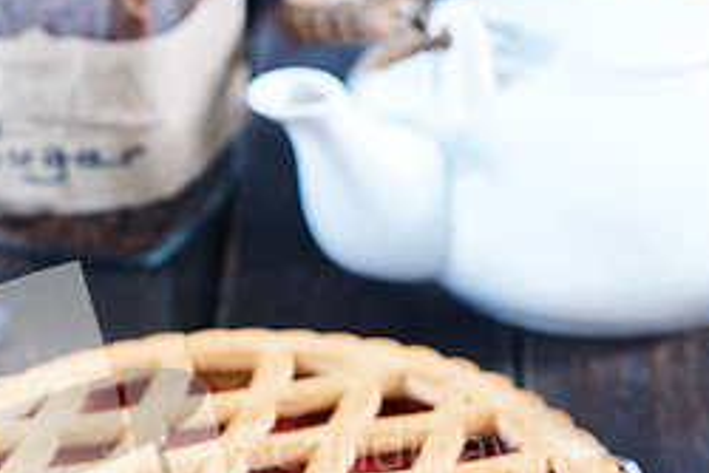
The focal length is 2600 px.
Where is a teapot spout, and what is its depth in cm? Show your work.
Pixel: (361, 177)
Endpoints: (276, 72), (438, 273)
Apparent size = sqrt((438 - 276)^2 + (273 - 72)^2) = 258 px
True size: about 9.1 cm
Distance = focal length * true size / apparent size = 2600 * 9.1 / 258 = 91.7 cm
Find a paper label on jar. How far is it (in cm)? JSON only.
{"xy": [80, 114], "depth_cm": 98.0}
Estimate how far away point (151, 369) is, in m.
0.876
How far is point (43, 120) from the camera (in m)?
0.984
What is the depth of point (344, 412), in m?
0.859
